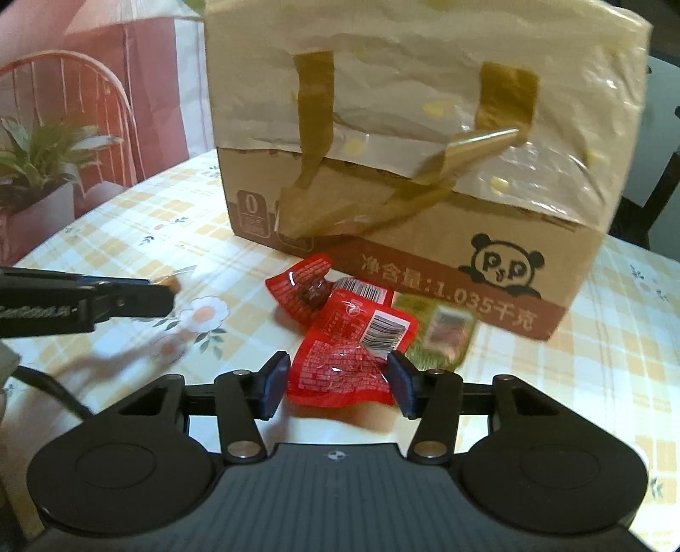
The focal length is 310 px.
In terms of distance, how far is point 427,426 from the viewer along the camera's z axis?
2.54 inches

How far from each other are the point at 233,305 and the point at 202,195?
234 millimetres

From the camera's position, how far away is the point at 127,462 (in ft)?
0.144

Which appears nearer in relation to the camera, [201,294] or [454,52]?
[454,52]

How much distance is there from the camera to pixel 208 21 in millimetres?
167

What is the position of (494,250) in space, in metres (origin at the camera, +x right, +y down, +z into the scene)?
(0.092, -0.017, 0.168)

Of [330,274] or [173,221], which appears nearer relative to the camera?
[330,274]

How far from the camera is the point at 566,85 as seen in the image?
3.75 inches

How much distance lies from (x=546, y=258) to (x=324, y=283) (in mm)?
148

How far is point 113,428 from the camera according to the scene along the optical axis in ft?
0.172

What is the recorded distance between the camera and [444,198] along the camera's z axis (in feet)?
0.544

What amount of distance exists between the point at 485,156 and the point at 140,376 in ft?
0.764

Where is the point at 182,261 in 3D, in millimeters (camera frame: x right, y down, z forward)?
(-141, -16, 268)

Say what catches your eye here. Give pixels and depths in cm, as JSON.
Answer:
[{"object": "gold-green packet", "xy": [442, 331], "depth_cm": 18.8}]

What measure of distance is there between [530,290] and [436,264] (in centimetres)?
6.3

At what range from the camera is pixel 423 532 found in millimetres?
35

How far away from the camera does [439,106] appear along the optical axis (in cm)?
13.8

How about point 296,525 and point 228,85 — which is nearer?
point 296,525
